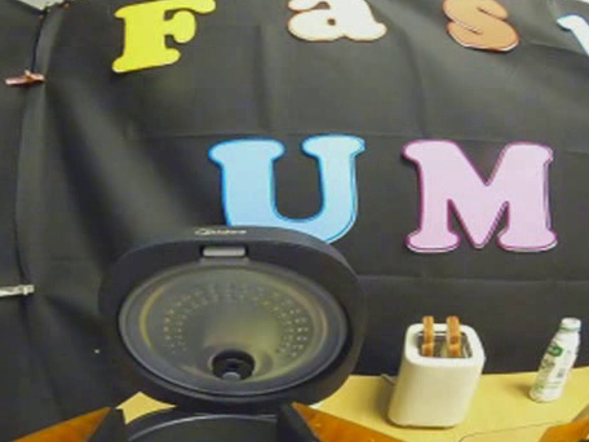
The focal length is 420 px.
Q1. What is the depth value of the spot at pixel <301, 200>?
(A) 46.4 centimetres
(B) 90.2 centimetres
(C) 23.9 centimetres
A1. B

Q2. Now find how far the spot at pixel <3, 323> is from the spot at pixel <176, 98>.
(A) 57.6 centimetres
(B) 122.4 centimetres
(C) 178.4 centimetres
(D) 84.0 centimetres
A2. D

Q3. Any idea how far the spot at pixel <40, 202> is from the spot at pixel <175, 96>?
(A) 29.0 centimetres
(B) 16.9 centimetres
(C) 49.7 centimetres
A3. C

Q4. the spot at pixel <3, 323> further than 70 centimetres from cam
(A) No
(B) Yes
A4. B

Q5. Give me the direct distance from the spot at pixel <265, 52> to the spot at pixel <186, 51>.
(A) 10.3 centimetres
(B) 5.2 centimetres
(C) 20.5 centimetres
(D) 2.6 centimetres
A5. C

